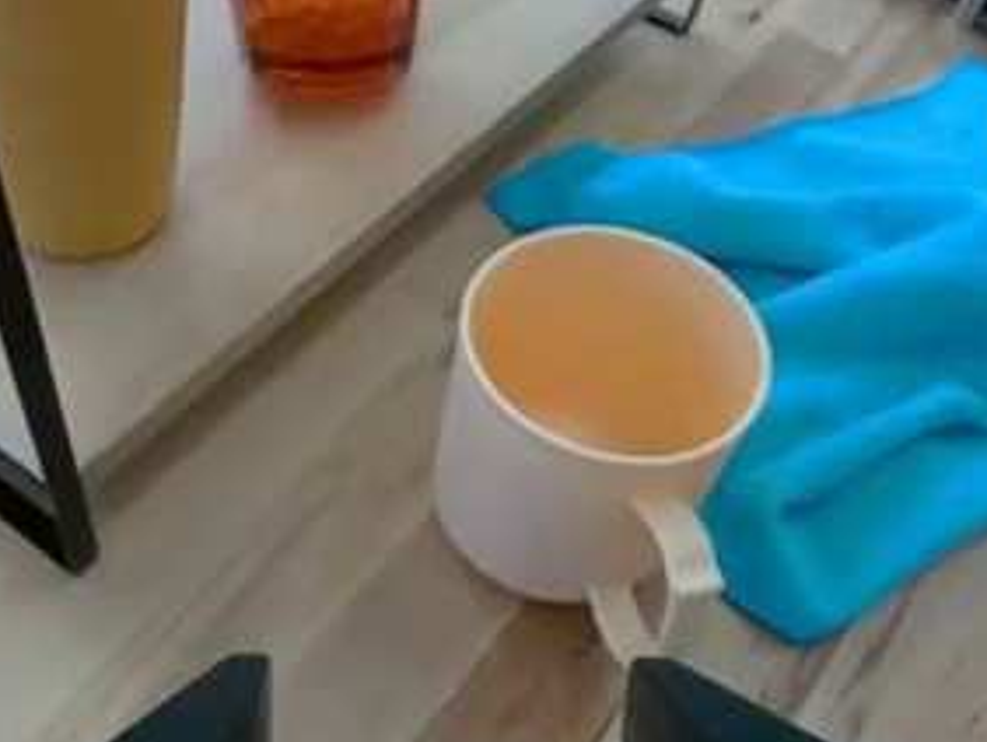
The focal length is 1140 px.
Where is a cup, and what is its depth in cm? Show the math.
Position in the image: (610, 372)
Edge pixels: (554, 600), (641, 236)
Size in the image = √((641 − 554)² + (600 − 236)²) = 374 px
Actual size ≈ 11.2 cm
Distance = focal length × actual size / size in the image = 1140 × 11.2 / 374 = 34.1 cm
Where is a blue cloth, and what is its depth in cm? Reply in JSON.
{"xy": [974, 320], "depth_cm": 41.2}
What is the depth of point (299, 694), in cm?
34.5
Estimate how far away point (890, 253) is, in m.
0.42
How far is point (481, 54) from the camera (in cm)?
45.1
